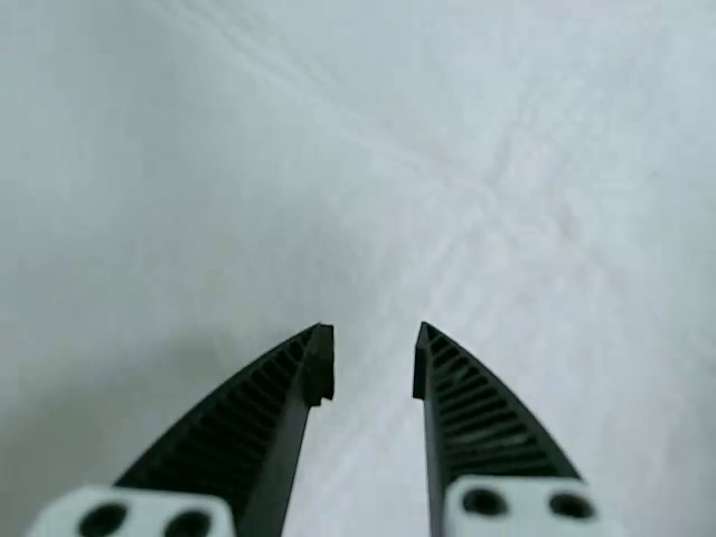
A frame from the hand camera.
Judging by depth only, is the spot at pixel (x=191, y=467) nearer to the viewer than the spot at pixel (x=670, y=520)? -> yes
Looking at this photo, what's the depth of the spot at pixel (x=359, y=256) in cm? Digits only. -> 16.4
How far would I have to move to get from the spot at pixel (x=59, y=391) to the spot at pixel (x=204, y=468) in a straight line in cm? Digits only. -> 9.1
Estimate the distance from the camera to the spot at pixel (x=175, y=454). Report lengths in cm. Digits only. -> 8.6
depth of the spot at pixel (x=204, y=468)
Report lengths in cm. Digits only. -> 8.4
